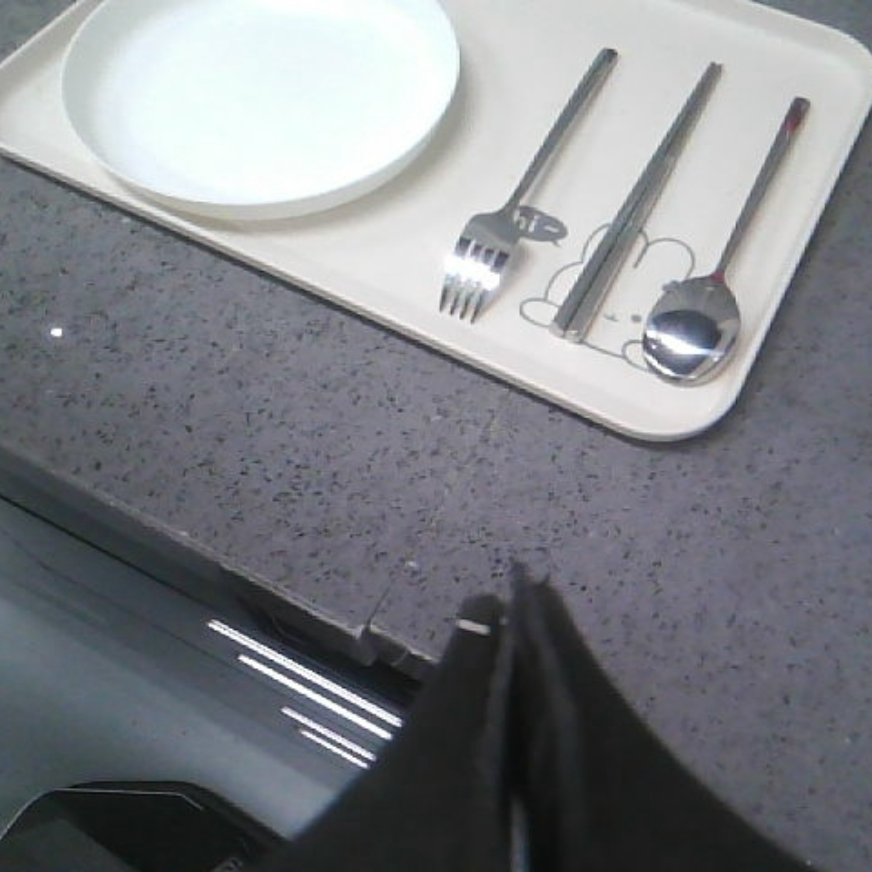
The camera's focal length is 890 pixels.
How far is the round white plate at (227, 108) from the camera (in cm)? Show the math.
Real size ≈ 17.2 cm
Opposite edges: (66, 109), (444, 109)
Apparent size = 444 - 66 = 378 px
Distance = focal length * real size / apparent size = 890 * 17.2 / 378 = 40.5 cm
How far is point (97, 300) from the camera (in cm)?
37.5
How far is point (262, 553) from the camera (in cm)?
32.1
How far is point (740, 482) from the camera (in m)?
0.339
